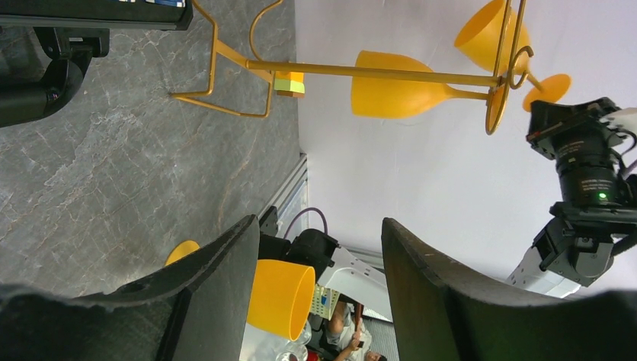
### How far away does the point at (190, 98) sit from the point where this was shot in cm? Leave out the unit.
39

### How far away does the point at (161, 143) sit from the point where this was shot in cm? Leave out the unit.
35

### How far away does the point at (444, 322) sit from the point where this was shot in cm? Leave out the unit.
7

### How far away does the point at (136, 156) sit from the point where this was shot in cm? Leave out the unit.
33

### How far away does the point at (600, 101) sit from the point where this was shot in cm? Leave out the unit.
40

### How far away does the point at (509, 30) sit from the point where this was shot in cm? Leave out the unit.
33

### Measure the point at (190, 98) to the point at (600, 101), straight line. In cm, please. Leave out the unit.
50

### Depth reading at the point at (473, 207) in cm? Leave out the unit.
77

